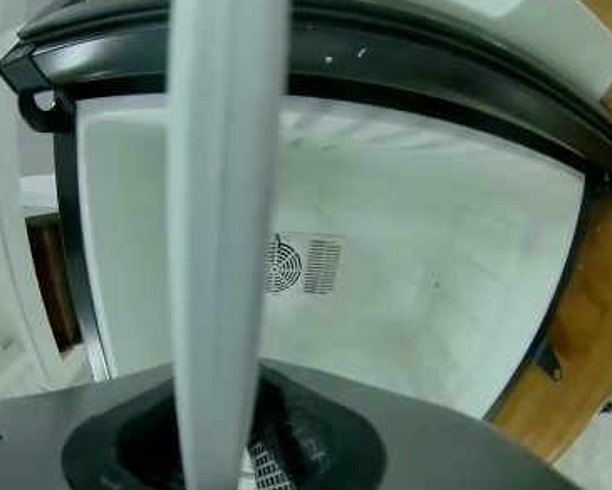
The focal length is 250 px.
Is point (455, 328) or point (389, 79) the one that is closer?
point (389, 79)

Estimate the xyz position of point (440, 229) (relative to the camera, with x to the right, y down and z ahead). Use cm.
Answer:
(21.0, -2.3, 39.9)

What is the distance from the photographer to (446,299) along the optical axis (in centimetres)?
38.0

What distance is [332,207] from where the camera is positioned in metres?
0.369

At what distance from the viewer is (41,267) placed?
119.8 centimetres

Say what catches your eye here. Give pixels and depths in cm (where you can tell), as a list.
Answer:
- shelf (227, 140)
- round vent (284, 267): 38.4 cm

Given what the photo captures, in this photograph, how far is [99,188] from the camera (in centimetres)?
12.9

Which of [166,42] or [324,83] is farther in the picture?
[324,83]

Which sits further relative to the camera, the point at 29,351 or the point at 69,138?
the point at 29,351

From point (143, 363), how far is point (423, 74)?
0.306 m

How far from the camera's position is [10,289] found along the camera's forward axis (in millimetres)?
897

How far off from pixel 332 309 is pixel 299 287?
7.2cm

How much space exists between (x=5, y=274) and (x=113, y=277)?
1814mm

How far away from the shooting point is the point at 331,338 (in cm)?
44.8

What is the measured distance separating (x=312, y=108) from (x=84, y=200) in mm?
156

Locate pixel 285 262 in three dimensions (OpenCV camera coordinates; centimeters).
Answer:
(-2.9, 2.7, 38.2)

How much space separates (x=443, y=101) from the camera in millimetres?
137

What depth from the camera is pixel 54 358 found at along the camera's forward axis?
4.165 feet
